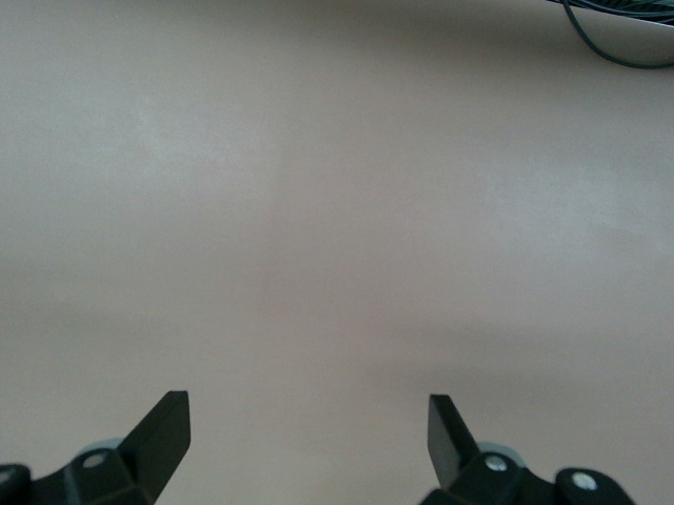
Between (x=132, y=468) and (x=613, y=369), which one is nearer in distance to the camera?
(x=132, y=468)

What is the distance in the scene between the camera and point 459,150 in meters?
0.571

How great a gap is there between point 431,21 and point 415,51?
45mm

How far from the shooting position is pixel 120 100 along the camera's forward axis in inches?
21.72

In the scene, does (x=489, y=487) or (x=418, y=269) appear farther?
(x=418, y=269)

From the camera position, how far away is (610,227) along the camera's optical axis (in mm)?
587

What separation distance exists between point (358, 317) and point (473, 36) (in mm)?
423

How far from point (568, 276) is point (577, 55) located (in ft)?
1.023

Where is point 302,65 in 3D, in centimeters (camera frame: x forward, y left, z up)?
(55.5, 5.1, 25.8)

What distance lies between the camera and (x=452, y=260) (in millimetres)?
585

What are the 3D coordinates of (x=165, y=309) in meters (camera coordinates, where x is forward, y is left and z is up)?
(0.579, 0.248, -0.080)

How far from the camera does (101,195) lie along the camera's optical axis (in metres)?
0.562

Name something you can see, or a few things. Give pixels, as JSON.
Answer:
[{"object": "cable", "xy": [597, 49]}]

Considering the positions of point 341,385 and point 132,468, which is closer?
point 132,468

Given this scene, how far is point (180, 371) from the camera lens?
58.8 cm

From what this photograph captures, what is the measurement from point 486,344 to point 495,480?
53.5cm

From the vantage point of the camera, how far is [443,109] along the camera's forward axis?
22.27 inches

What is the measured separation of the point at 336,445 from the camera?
1.983ft
